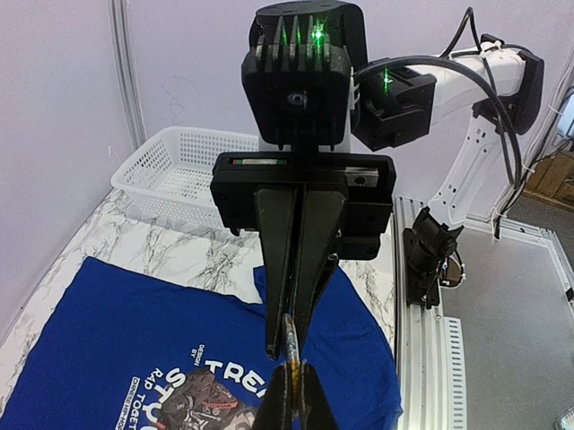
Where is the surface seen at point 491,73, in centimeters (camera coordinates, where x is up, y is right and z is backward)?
(16.5, 22.1, -26.0)

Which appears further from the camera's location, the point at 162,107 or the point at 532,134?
the point at 162,107

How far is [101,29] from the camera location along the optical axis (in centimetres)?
50.5

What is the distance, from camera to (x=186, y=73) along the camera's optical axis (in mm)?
634

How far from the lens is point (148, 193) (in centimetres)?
54.4

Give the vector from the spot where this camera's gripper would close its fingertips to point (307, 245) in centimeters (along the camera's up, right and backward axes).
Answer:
(4.2, 0.6, -4.3)

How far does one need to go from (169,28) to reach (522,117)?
2.325 feet

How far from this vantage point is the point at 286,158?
16.4cm

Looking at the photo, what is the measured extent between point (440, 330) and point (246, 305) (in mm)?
357

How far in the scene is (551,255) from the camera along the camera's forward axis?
2.100 feet

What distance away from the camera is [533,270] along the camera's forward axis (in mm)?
600

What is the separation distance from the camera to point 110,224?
60.9 cm

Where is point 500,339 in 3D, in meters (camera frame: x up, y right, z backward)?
(-0.235, 0.409, -0.469)

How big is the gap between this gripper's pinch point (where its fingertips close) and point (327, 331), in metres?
0.405

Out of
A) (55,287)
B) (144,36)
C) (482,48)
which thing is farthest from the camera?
(144,36)

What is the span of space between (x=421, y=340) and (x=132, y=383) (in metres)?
0.486

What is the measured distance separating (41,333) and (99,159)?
437mm

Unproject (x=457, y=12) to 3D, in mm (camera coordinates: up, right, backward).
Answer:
(396, 314, -422)

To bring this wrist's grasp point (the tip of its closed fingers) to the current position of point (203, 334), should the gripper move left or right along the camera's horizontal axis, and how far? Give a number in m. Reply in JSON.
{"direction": "left", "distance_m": 0.146}

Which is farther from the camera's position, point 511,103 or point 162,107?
point 162,107

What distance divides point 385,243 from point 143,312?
1.643 ft

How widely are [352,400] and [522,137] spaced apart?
0.652 meters

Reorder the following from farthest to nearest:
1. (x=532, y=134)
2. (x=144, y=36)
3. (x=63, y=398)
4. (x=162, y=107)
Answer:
(x=162, y=107) → (x=144, y=36) → (x=532, y=134) → (x=63, y=398)

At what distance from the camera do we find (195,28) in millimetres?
553

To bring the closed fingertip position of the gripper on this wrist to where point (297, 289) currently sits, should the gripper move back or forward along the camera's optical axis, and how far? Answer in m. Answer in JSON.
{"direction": "forward", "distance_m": 0.037}

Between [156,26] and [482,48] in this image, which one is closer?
[482,48]

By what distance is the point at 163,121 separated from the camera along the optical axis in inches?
29.13
